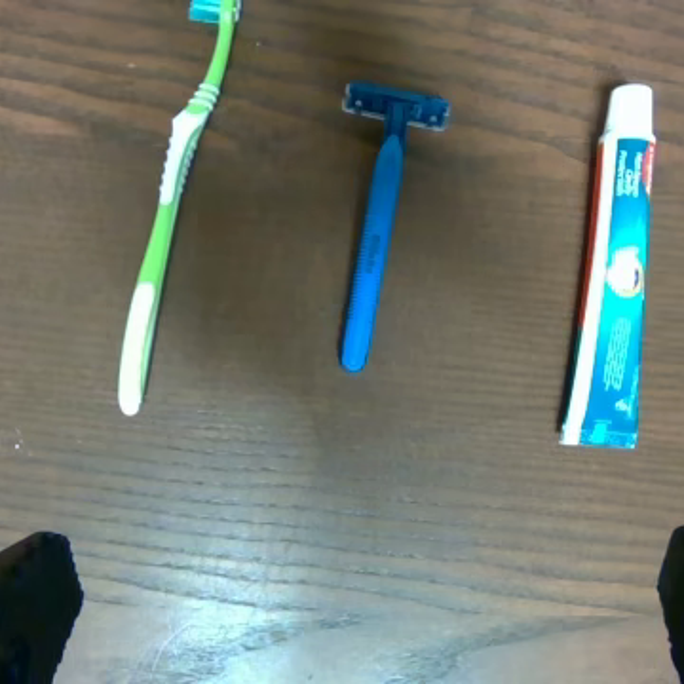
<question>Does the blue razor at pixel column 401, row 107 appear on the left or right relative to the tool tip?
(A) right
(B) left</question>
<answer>(A)</answer>
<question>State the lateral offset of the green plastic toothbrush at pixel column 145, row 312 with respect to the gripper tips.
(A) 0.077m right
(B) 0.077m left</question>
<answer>(B)</answer>
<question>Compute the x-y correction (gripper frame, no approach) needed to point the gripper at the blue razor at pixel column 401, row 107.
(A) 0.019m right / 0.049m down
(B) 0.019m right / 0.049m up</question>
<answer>(B)</answer>
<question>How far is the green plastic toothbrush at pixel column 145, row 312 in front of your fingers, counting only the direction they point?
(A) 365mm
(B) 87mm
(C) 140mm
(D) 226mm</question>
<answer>(C)</answer>
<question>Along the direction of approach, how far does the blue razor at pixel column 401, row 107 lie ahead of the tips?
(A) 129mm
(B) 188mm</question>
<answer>(B)</answer>
